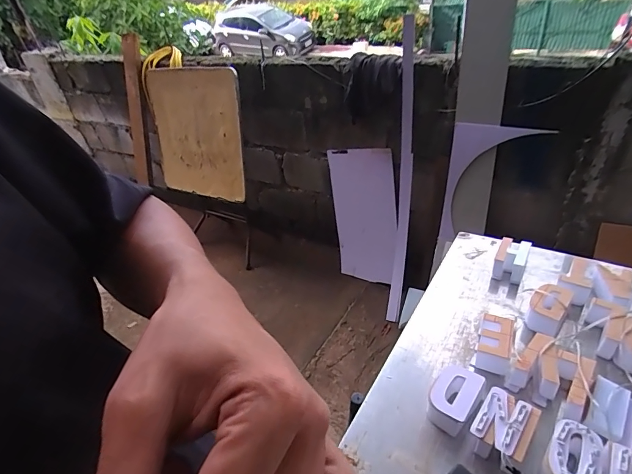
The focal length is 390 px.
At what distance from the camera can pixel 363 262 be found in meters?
2.034

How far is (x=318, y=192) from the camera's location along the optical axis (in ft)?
6.802

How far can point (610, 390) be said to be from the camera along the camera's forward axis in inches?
22.13

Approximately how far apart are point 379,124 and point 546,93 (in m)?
0.600

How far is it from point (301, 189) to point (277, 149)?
24.5cm

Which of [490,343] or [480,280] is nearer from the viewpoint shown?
[490,343]

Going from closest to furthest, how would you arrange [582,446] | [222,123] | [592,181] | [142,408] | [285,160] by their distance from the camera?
[142,408], [582,446], [592,181], [222,123], [285,160]

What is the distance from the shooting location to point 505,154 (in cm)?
142.8

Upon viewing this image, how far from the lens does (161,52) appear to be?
2263 millimetres

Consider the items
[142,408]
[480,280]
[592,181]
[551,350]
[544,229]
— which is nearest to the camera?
[142,408]

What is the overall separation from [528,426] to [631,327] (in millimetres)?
267

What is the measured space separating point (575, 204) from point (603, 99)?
0.386 meters

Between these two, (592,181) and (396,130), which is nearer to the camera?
(592,181)

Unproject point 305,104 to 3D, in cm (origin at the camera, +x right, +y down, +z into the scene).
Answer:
(-4.5, -59.8, 176.1)

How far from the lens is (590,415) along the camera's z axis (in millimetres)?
520

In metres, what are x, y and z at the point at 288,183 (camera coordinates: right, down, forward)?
(-0.154, -0.296, 2.165)

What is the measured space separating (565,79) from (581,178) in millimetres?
357

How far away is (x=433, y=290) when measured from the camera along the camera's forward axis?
0.796 m

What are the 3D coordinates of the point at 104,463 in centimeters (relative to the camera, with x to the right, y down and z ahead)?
(-7.0, 7.5, 13.0)

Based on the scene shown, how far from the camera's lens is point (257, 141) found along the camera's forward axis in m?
2.084

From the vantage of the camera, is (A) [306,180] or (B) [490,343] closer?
(B) [490,343]

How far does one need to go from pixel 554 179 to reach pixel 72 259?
155.8 cm

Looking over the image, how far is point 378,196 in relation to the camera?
1881 mm
